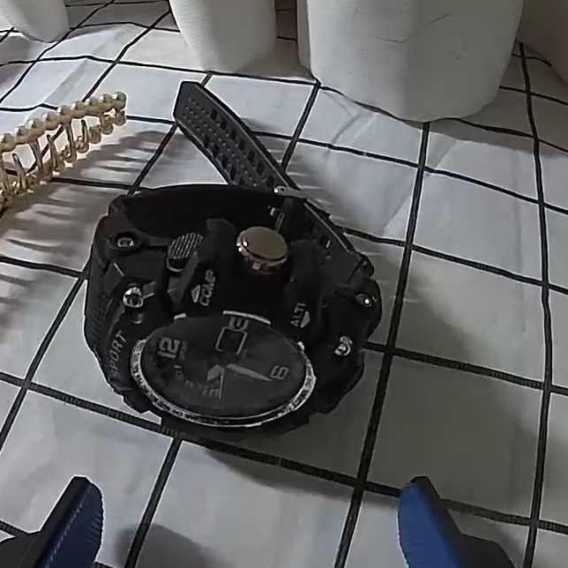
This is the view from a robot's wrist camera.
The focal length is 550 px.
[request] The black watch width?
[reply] 66 millimeters
